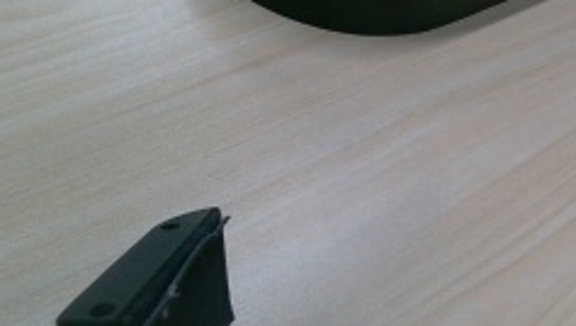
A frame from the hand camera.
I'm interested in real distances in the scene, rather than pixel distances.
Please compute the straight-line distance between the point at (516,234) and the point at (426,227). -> 3 centimeters
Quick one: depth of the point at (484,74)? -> 21 centimeters
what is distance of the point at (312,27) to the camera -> 21 centimeters
